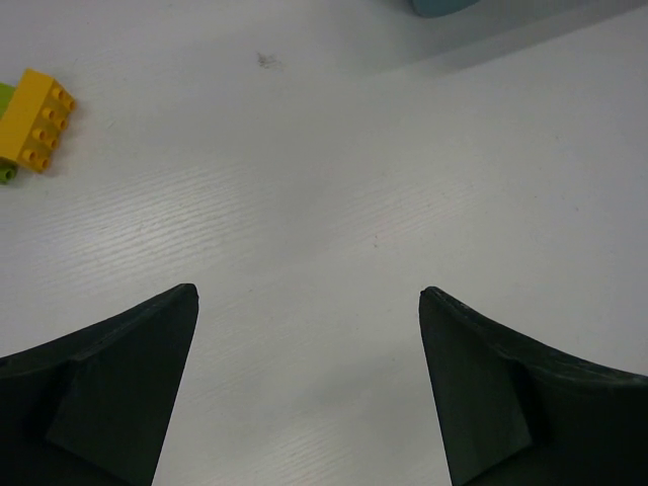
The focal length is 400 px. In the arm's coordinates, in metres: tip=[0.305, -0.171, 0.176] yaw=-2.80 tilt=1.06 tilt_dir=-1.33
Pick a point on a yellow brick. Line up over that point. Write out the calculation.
Yellow brick: pixel (34, 118)
Going straight down, the gripper lands at: (275, 305)
Offset right in the picture ≈ -0.167 m
Offset up in the picture ≈ 0.121 m
Picture right, in the arm's axes = (cos(yaw), sin(yaw)) = (cos(-2.80), sin(-2.80)) = (-0.942, -0.335)
Picture up, in the arm's axes = (-sin(yaw), cos(yaw)) = (0.335, -0.942)
Move = offset right × picture right + offset up × picture up = -0.167 × (-0.942, -0.335) + 0.121 × (0.335, -0.942) = (0.198, -0.058) m
Goal = tip + move = (0.305, -0.171) + (0.198, -0.058) = (0.503, -0.229) m
Distance to move = √(0.198² + (-0.058)²) = 0.206 m
Lined up already (within 0.02 m)? 0.206 ≥ 0.02, so no
